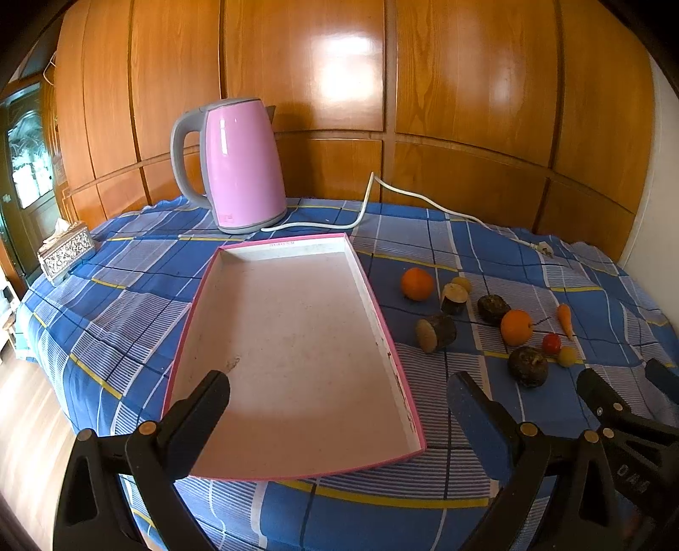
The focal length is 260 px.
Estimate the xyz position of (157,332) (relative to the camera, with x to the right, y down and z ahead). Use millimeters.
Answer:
(-215, 45, 256)

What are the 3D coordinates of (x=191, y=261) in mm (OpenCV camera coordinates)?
(-240, -55, 380)

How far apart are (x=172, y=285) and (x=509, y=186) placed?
67.7 centimetres

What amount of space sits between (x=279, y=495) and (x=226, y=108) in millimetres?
487

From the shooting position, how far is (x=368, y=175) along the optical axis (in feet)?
1.711

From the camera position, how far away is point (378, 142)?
0.472 metres

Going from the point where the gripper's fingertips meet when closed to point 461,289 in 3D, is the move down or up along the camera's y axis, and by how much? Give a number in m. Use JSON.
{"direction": "up", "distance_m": 0.042}

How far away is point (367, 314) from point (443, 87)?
471mm

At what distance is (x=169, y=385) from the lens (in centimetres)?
17.2

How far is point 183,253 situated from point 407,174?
1.551 ft

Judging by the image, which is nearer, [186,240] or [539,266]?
[539,266]

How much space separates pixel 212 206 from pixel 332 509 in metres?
0.472

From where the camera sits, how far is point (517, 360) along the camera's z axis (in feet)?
0.684

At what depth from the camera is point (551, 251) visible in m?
0.387

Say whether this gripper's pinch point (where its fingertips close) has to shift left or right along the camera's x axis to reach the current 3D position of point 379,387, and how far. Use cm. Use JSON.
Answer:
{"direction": "right", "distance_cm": 3.5}

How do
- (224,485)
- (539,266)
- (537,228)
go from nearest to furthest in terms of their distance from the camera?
1. (224,485)
2. (539,266)
3. (537,228)

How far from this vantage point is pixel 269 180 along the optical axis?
412 millimetres

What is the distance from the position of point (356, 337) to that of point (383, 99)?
1.538ft

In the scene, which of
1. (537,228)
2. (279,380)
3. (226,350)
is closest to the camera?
(279,380)

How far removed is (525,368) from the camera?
19.8 cm

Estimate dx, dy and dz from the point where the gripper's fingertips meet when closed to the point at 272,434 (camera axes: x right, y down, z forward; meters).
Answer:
(-0.050, 0.072, 0.045)

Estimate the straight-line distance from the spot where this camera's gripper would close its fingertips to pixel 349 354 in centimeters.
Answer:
10.8

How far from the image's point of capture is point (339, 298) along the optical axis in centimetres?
29.7

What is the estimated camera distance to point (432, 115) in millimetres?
405

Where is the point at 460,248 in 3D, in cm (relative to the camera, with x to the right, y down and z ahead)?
(21.2, -8.0, 41.0)

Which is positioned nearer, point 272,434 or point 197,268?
point 272,434

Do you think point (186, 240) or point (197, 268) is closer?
point (197, 268)
